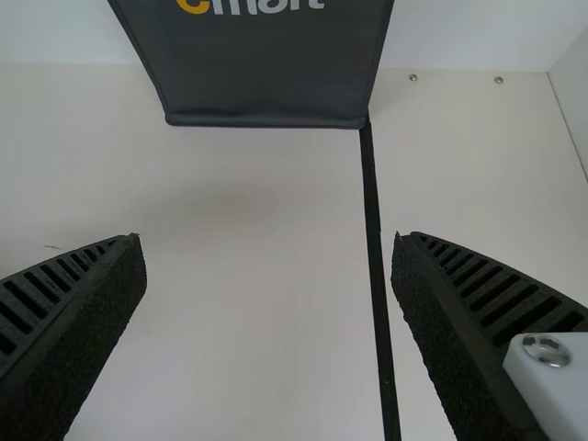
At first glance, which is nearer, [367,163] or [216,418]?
[216,418]

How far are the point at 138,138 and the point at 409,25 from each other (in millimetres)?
430

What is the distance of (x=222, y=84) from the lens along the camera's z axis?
1.557ft

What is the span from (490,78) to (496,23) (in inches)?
3.57

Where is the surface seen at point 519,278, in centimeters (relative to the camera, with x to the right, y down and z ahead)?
(5.3, 1.4, 8.4)

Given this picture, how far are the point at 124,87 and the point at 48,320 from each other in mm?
588

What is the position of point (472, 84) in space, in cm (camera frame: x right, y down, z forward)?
(28.8, -21.8, 57.8)

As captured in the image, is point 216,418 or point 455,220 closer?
point 216,418

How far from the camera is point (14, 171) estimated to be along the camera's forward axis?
0.50m

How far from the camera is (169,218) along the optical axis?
1.559ft

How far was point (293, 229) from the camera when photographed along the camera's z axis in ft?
1.54

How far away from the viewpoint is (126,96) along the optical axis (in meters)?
0.56

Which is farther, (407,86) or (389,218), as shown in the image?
(407,86)

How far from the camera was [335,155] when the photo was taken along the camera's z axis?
51.9 cm

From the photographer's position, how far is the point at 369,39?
40.7cm

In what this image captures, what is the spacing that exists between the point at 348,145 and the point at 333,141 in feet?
0.07

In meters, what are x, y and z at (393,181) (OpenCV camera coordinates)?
(0.137, -0.054, 0.502)

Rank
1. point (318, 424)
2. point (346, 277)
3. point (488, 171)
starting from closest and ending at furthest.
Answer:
point (318, 424), point (346, 277), point (488, 171)

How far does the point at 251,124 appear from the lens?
53.4 cm

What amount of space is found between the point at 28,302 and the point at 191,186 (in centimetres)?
42.9

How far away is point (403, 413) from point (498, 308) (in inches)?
14.43

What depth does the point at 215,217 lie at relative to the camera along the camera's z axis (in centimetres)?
47.7

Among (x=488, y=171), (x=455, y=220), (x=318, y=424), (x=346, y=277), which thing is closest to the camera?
(x=318, y=424)
